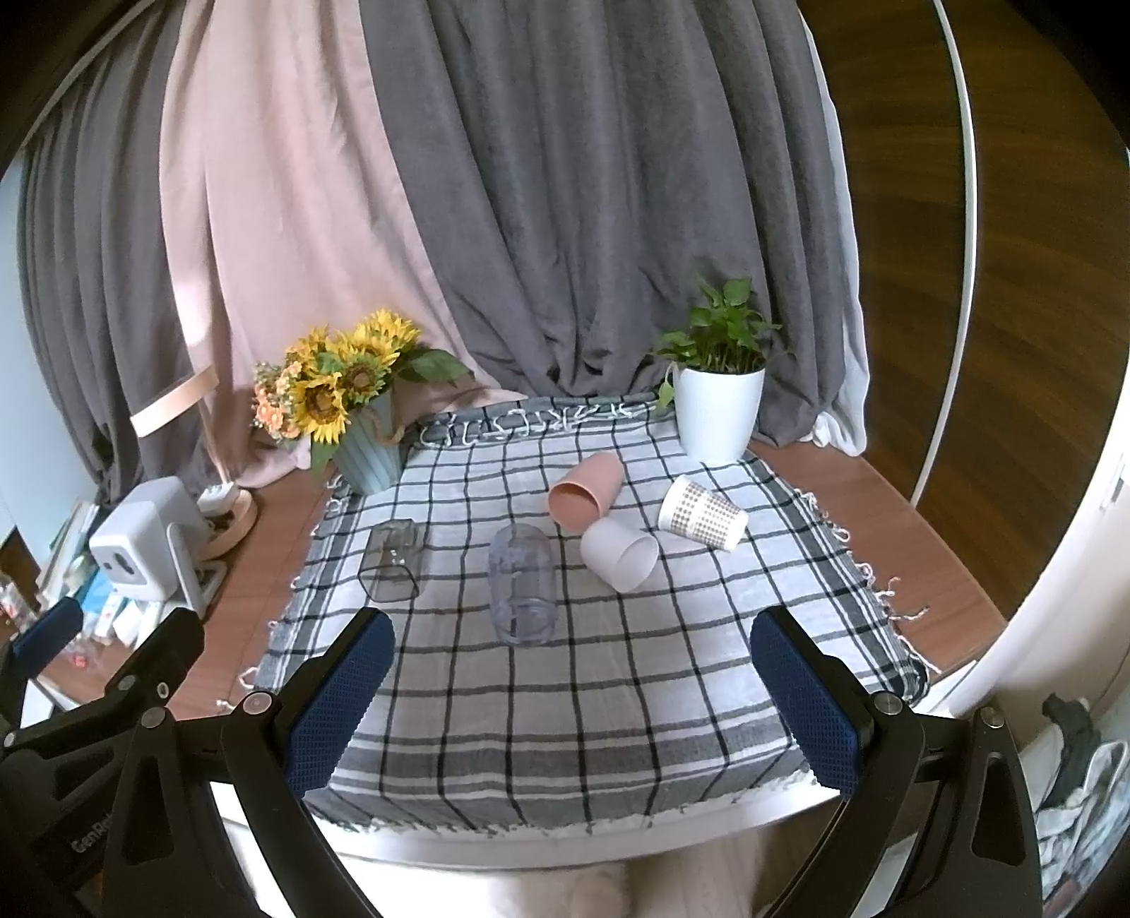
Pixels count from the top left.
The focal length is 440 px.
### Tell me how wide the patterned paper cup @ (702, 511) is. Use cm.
6.2 centimeters

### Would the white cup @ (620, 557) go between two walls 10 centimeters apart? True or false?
true

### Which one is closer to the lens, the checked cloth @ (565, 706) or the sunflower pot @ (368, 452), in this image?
the checked cloth

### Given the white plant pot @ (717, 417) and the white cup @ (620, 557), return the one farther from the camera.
the white plant pot

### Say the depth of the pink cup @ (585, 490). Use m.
0.563 meters

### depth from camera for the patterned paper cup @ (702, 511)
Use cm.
47.7 centimeters

